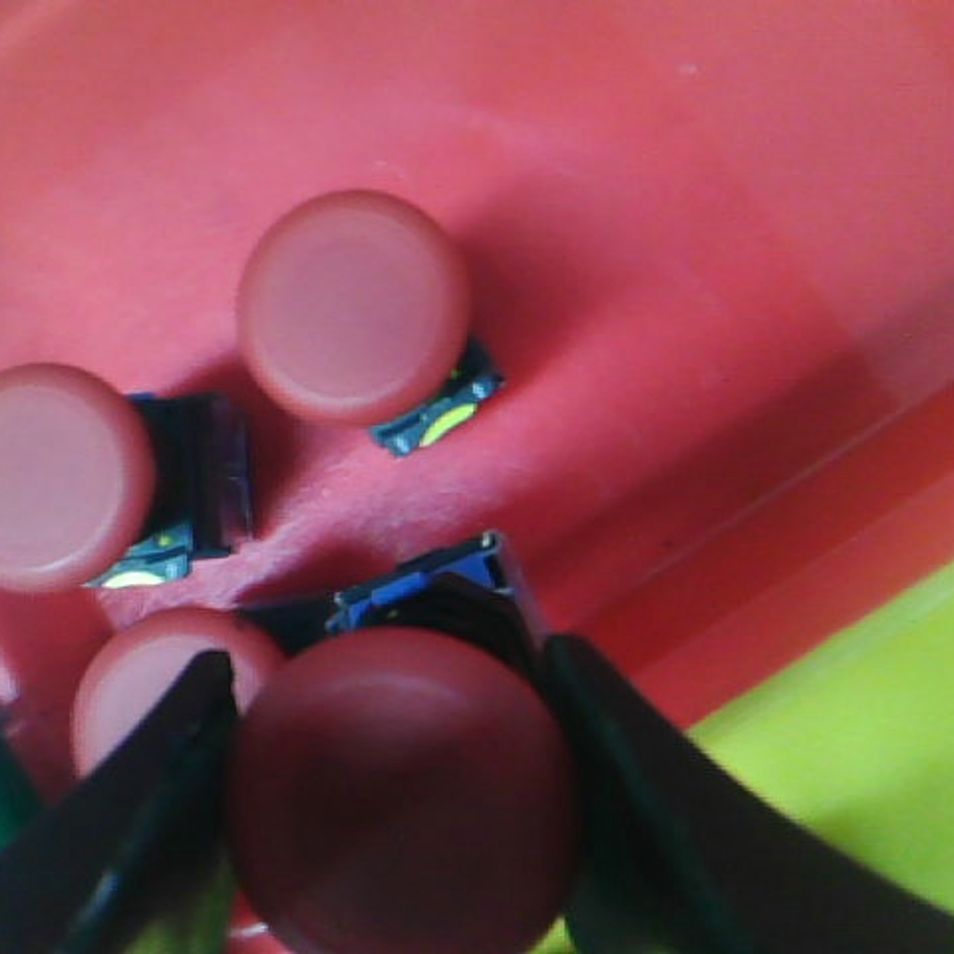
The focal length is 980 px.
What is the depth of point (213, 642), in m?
0.15
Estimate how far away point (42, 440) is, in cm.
16.2
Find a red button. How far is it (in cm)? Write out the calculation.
Location: (354, 297)
Edges: (354, 191), (354, 424)
Span in pixels = 424 - 191 = 233 px
Actual span ≈ 3.7 cm
Depth = focal length * actual span / span in pixels = 980 * 3.7 / 233 = 15.6 cm
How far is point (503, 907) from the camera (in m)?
0.09
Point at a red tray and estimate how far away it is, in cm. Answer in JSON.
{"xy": [734, 217], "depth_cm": 22.1}
